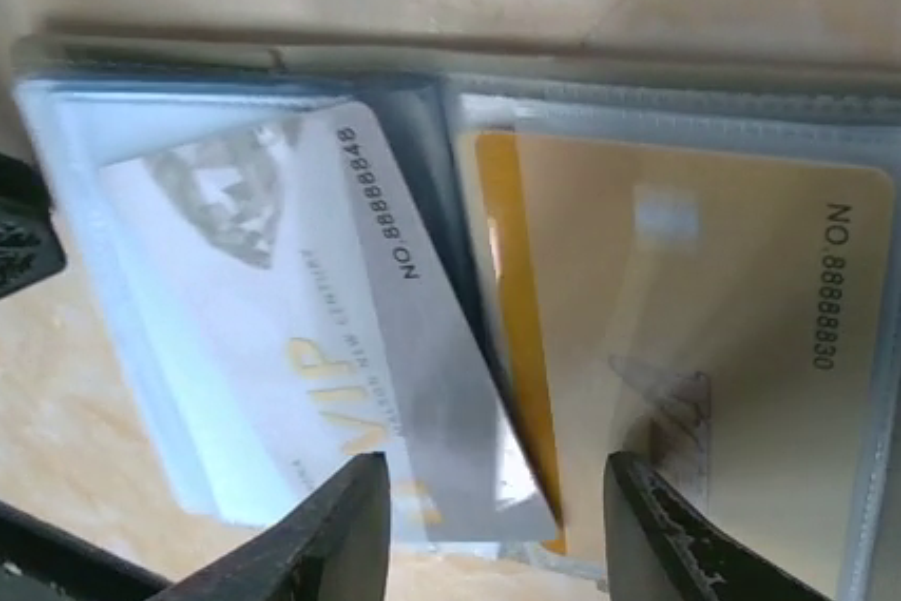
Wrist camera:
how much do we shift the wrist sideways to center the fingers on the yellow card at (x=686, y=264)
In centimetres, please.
right by 2.6 cm
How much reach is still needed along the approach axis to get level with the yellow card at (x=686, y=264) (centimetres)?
0.7 cm
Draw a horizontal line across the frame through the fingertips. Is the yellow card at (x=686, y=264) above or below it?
above
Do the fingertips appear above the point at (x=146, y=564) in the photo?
yes
